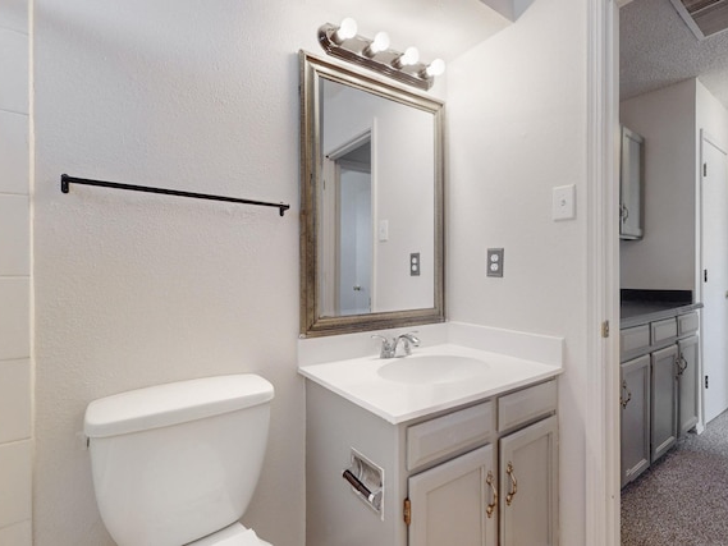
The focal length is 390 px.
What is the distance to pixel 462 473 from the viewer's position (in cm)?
110

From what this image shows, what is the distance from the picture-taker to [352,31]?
1385 millimetres

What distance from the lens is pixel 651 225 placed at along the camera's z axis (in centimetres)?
278

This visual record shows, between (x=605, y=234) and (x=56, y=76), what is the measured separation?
169cm

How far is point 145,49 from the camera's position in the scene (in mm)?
1114

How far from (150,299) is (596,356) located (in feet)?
4.72

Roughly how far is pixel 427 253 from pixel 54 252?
1.34 m

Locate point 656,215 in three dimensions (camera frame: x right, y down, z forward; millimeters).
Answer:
(2029, -399, 2745)

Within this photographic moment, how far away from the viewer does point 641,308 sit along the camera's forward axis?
2276 millimetres

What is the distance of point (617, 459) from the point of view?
137 cm

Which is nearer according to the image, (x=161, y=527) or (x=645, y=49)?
(x=161, y=527)

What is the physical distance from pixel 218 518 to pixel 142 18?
4.72 ft

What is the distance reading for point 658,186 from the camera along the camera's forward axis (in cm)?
274

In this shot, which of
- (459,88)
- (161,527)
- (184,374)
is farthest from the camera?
(459,88)

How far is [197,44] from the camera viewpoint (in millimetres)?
1203

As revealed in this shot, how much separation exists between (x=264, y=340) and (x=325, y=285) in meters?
0.30

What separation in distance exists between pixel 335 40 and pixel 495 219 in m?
0.92

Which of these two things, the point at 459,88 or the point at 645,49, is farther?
the point at 645,49

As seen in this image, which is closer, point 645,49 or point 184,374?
point 184,374

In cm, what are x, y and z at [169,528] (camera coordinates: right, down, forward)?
(-49, 65, 96)

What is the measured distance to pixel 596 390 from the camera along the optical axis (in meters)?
1.32

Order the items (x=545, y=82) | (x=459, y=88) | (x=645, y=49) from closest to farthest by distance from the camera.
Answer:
(x=545, y=82) → (x=459, y=88) → (x=645, y=49)

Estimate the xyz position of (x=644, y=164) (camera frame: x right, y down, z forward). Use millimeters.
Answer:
(1987, -772, 2808)
